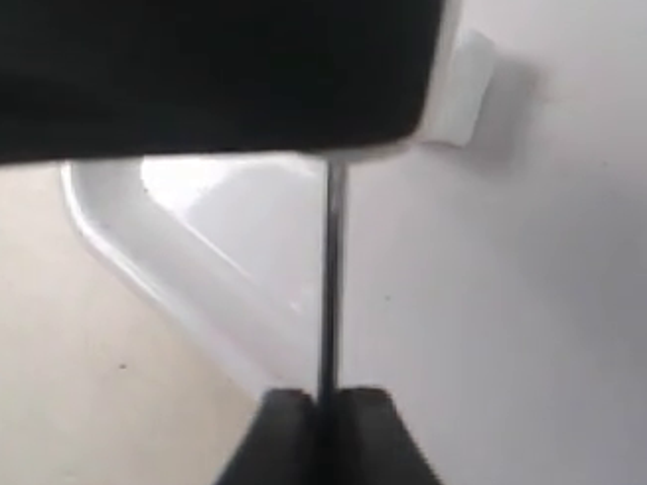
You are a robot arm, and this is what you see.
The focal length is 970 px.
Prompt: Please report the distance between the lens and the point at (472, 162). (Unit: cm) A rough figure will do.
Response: 22 cm

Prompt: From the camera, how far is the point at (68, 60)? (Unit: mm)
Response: 76 mm

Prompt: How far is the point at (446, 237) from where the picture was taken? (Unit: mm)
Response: 219 mm

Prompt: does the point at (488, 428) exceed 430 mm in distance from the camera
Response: no

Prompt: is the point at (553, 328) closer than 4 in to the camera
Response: no

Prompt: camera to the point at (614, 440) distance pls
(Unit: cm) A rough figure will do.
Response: 20 cm

